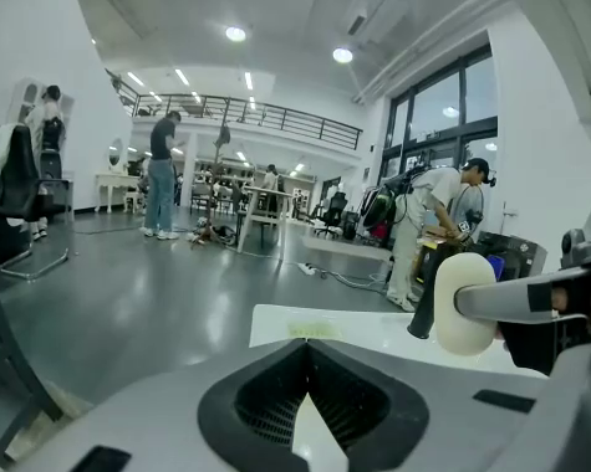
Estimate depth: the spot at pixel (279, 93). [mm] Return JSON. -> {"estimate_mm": 5428}
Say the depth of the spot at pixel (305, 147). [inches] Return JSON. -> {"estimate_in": 223.2}
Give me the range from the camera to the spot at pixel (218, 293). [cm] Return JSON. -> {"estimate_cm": 125.6}
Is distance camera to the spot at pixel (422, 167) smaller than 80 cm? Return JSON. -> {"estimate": false}
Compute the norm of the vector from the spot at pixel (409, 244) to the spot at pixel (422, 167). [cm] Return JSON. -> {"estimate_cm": 66.2}
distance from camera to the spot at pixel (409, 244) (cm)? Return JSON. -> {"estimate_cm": 142.4}
